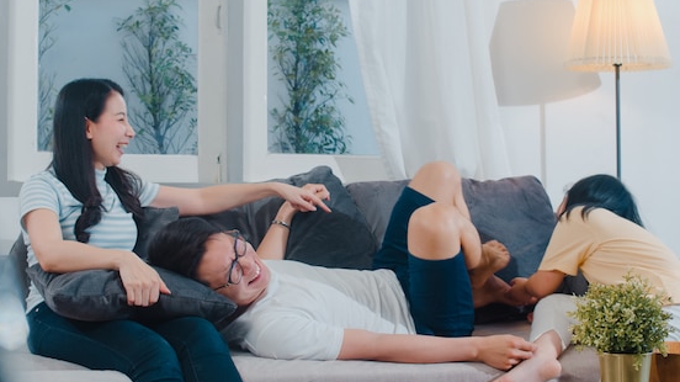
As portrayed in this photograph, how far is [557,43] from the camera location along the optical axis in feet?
10.4

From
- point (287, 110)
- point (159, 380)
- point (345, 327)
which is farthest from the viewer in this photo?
point (287, 110)

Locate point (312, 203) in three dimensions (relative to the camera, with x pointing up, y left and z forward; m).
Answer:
(-0.04, 0.08, 2.33)

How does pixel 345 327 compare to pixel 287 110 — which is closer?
pixel 345 327

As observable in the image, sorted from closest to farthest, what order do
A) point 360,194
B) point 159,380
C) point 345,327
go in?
point 159,380
point 345,327
point 360,194

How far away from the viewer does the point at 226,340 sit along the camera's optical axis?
1906 millimetres

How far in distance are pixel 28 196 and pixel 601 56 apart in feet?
6.20

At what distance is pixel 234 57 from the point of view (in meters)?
3.02

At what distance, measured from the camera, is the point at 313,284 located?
6.72 feet

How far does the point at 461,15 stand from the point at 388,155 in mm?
569

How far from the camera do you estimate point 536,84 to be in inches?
125

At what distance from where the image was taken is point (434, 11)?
2.95m

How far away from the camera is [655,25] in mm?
2887

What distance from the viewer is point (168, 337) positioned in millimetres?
1732

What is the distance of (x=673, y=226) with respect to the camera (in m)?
3.39

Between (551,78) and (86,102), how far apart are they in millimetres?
1822

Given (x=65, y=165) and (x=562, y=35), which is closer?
(x=65, y=165)

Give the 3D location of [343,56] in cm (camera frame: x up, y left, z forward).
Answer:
(51, -1, 318)

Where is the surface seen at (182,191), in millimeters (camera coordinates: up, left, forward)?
(-2, 424, 2279)

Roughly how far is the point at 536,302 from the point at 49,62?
6.07 feet

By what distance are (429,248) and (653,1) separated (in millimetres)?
1676

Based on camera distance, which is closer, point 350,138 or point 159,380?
point 159,380

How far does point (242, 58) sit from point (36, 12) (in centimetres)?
72
